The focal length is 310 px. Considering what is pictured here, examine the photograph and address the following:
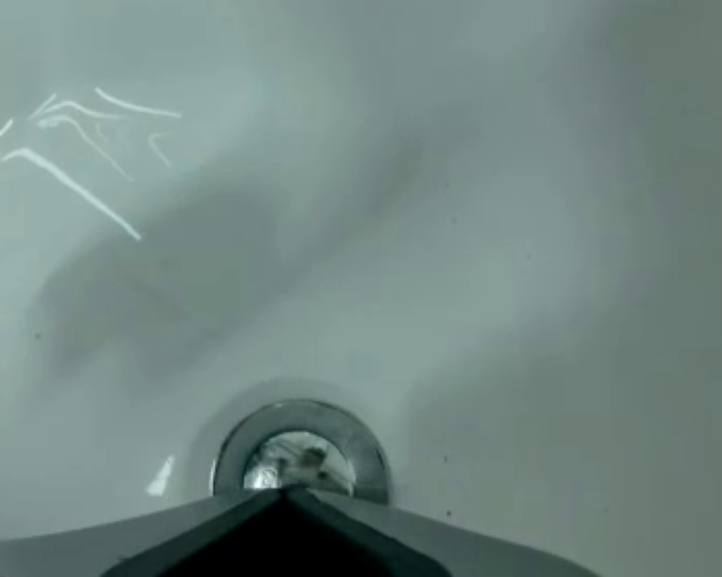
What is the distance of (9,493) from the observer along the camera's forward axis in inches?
3.25

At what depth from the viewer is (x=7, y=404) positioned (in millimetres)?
101

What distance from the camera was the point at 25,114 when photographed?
0.152m

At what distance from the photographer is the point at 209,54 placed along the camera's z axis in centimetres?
18.8
